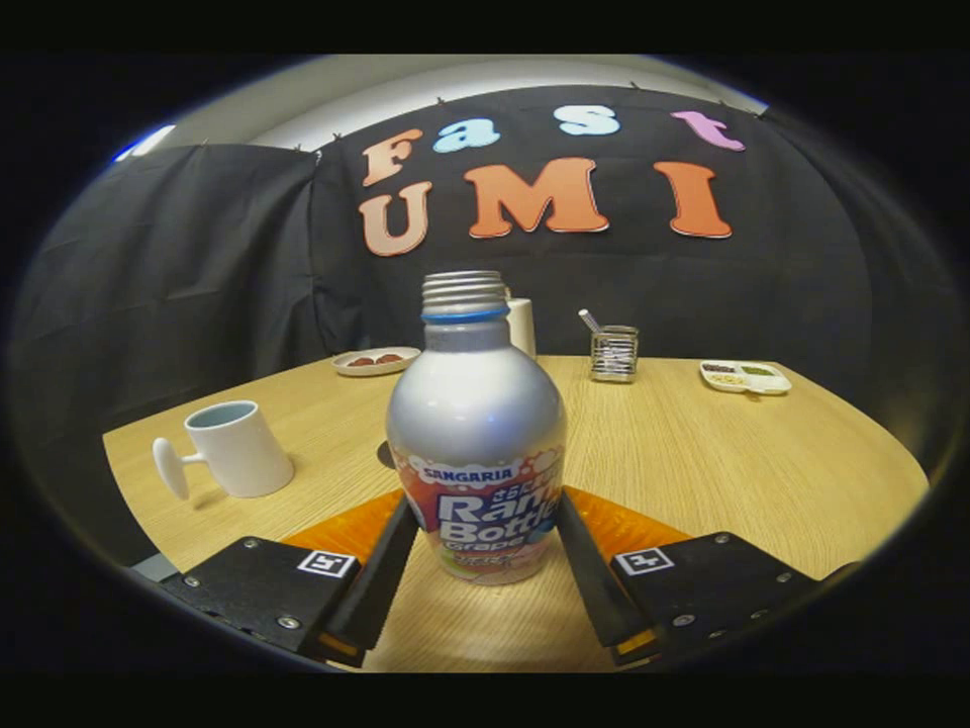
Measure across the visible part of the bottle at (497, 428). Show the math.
Real size: about 5.9 cm
Edges: (387, 428), (565, 428)
Apparent size = 565 - 387 = 178 px
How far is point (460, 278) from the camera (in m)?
0.10
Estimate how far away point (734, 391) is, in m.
0.38
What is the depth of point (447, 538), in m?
0.12
